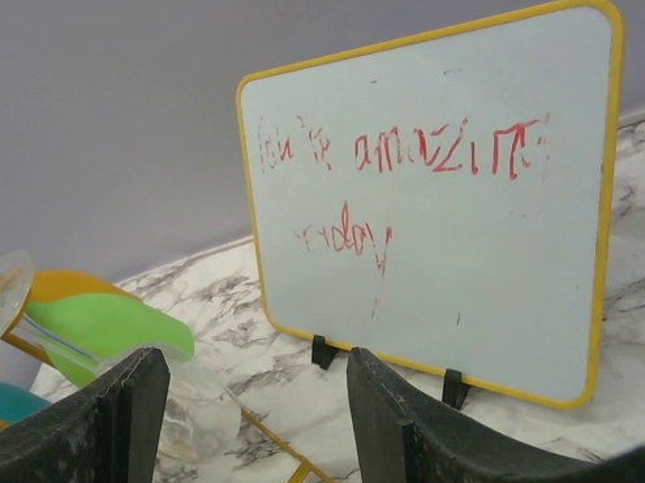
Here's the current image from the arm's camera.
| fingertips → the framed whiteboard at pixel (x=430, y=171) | 309 mm. |
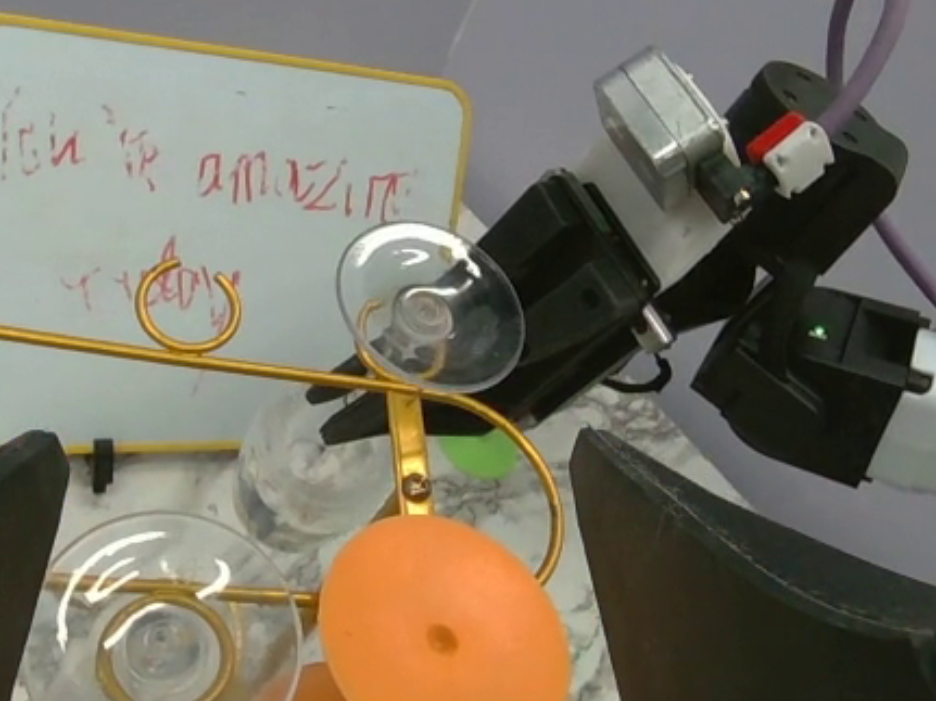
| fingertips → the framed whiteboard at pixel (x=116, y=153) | 449 mm. |
